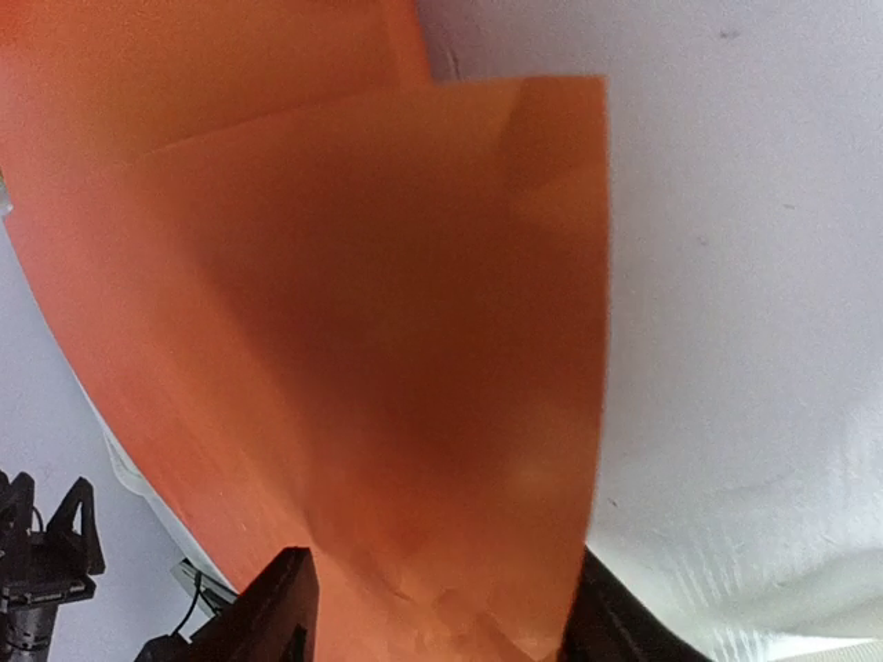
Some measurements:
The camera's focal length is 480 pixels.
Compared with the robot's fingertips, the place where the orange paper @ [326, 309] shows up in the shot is higher.
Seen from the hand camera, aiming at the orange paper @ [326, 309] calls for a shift up.
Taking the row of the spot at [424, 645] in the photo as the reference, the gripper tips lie above it.
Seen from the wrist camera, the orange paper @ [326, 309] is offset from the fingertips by 0.024 m to the left.
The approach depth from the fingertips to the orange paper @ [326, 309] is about 0.026 m.
